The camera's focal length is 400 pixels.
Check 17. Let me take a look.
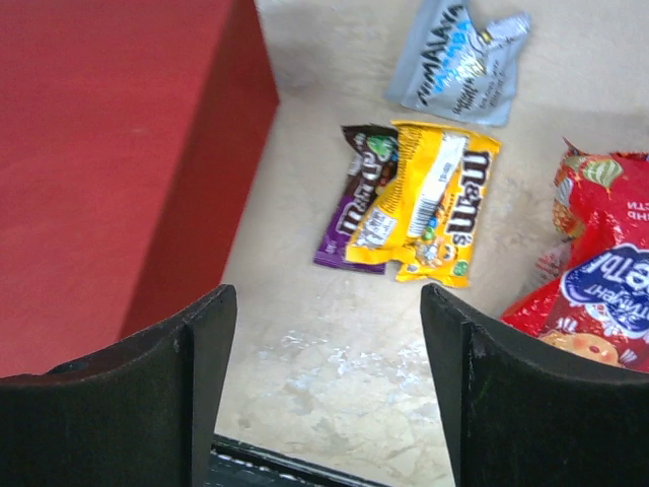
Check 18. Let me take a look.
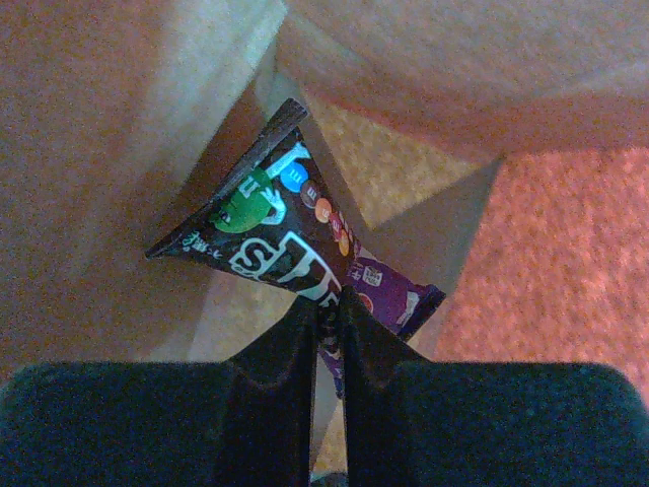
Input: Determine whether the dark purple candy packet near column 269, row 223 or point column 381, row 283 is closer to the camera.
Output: The dark purple candy packet near column 269, row 223.
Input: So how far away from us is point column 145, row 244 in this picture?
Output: 12.1 cm.
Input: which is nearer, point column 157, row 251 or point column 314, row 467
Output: Point column 157, row 251.
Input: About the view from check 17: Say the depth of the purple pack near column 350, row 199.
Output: 32.9 cm.
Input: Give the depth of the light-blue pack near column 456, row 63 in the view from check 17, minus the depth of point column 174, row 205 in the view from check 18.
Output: 17.6 cm.
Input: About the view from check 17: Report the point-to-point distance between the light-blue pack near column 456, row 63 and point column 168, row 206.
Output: 24.0 cm.
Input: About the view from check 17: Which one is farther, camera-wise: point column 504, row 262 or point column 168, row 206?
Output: Point column 504, row 262.
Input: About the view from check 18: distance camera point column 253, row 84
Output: 14.2 cm.
